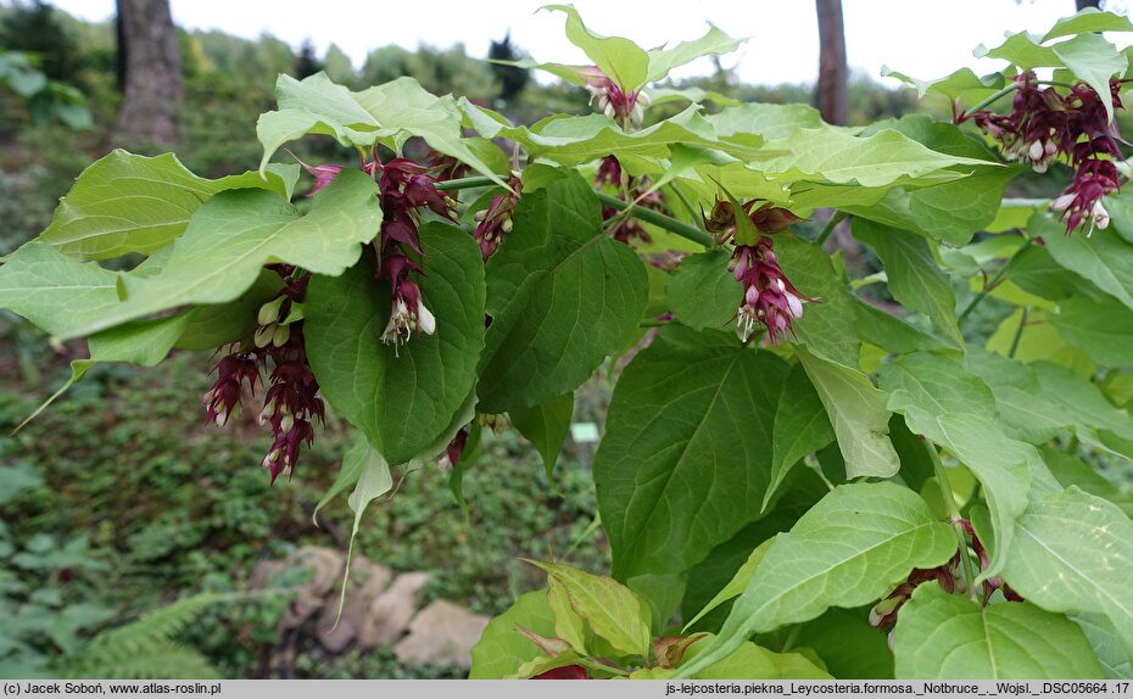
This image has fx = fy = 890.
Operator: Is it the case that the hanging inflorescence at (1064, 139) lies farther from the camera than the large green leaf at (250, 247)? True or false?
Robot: True
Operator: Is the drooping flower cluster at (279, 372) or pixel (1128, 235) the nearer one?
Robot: The drooping flower cluster at (279, 372), it seems.
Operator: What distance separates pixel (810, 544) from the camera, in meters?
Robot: It's roughly 0.287 meters from the lens.
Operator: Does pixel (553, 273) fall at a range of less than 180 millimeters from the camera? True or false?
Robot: False
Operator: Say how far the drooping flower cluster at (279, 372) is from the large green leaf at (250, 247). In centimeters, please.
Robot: Roughly 6.8 centimeters in a straight line.
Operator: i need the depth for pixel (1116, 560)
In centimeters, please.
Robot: Its depth is about 27.4 centimeters.
